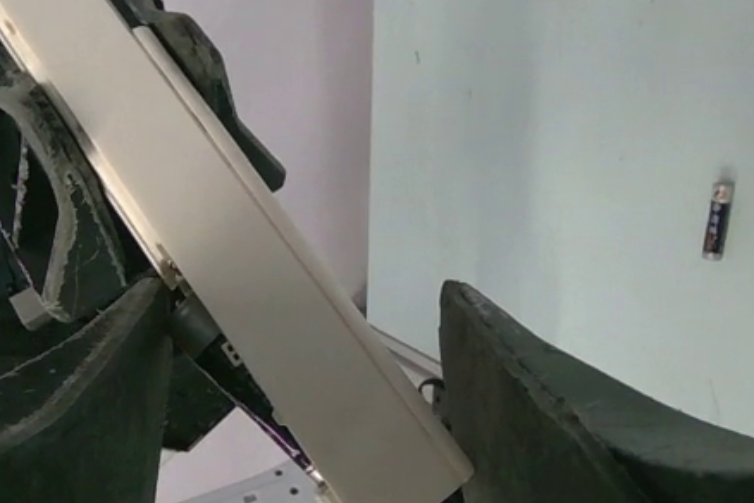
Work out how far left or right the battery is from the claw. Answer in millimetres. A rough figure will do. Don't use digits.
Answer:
right by two hundred twenty-two millimetres
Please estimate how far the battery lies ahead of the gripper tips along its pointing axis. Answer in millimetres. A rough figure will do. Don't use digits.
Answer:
one hundred seventy-seven millimetres
